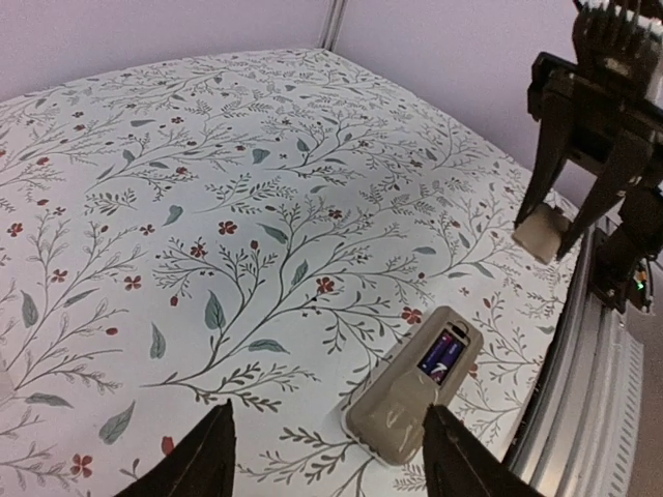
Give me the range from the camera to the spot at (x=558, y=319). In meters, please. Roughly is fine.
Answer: 0.32 meters
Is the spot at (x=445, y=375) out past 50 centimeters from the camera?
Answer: no
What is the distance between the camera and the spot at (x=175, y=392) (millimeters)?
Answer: 186 millimeters
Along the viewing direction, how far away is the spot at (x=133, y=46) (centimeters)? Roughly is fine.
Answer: 48 centimeters
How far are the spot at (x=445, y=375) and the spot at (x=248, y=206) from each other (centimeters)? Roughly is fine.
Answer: 22 centimeters
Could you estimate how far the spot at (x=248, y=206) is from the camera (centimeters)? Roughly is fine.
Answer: 31 centimeters
